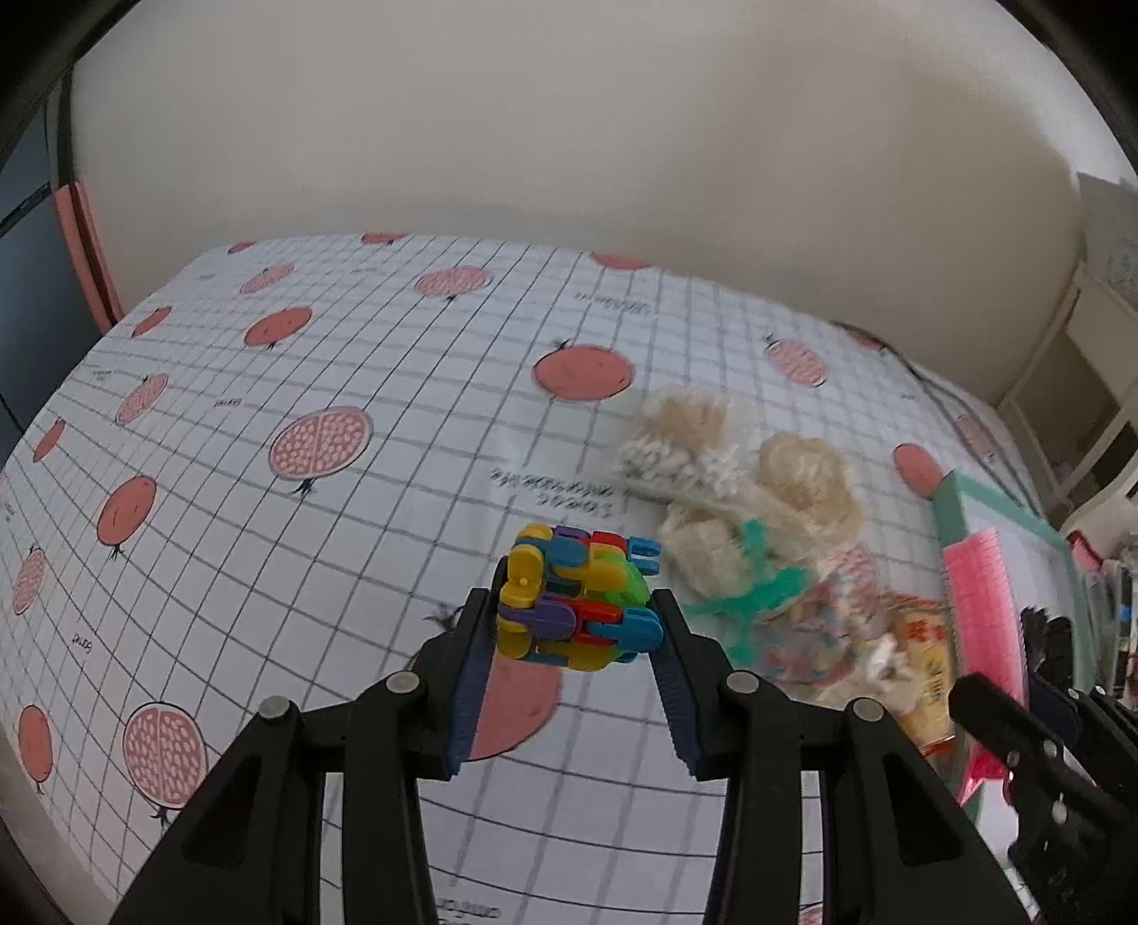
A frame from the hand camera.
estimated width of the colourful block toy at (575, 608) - 0.037 meters
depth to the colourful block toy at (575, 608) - 0.100 meters
